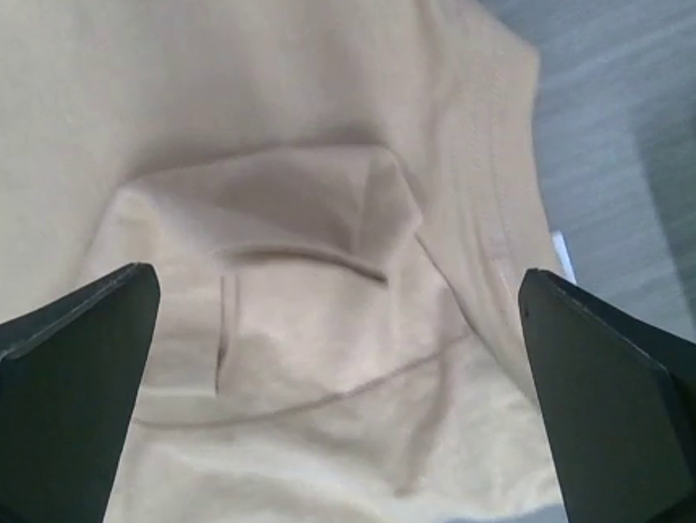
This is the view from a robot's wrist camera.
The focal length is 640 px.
How far off is the cloth near (75, 7) from whoever took this picture?
a: 22 cm
b: 49 cm
-> a: 22 cm
Horizontal alignment with the cloth near (75, 7) requires moving which way, left or right?
a: left
b: right
-> a: left
